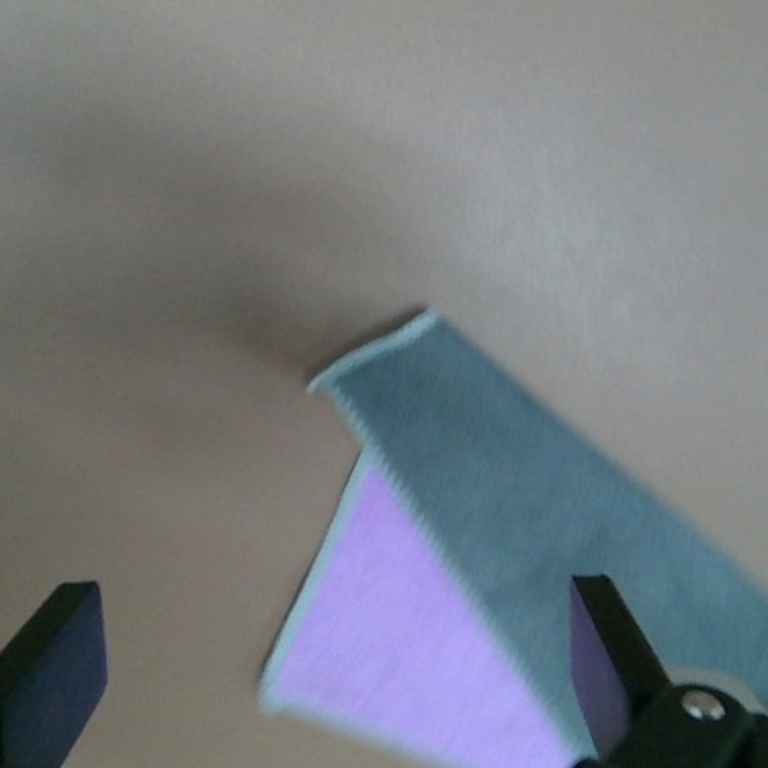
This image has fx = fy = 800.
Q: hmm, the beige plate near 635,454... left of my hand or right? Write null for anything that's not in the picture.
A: null
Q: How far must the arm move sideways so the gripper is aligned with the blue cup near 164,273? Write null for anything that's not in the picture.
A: null
